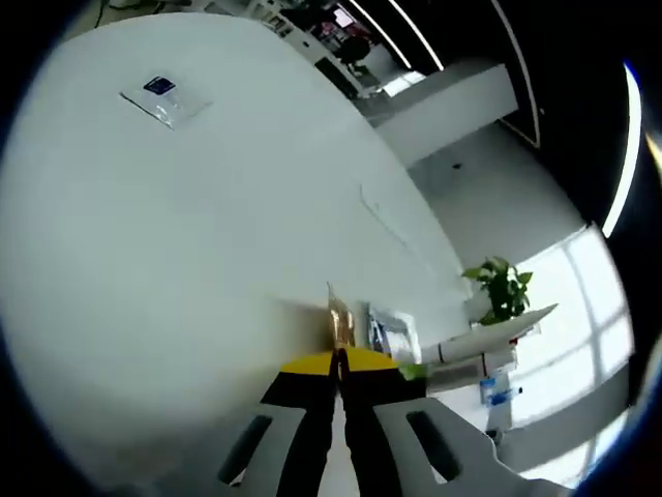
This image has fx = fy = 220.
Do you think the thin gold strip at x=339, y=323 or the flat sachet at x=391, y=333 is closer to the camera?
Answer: The thin gold strip, it seems.
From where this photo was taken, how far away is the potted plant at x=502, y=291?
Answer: 74.0 centimetres or so.
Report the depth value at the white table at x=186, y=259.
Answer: I'd say 9.0 centimetres.
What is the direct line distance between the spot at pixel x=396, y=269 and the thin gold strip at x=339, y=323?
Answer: About 18.5 centimetres.
